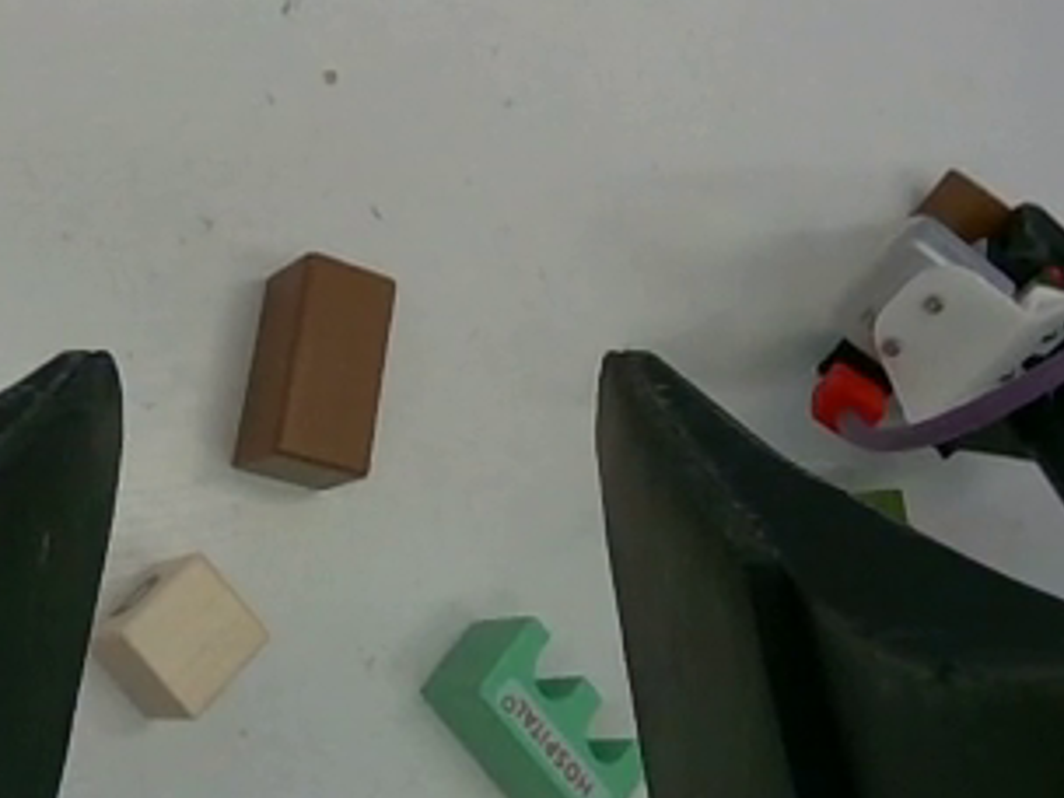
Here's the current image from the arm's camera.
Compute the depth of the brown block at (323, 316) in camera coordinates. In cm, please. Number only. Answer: 39.2
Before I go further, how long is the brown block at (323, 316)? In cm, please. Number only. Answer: 6.5
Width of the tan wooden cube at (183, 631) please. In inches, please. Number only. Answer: 1.4
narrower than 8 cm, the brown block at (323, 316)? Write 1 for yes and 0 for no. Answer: 1
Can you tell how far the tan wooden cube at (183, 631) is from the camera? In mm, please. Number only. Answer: 346
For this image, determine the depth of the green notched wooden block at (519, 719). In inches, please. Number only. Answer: 15.1
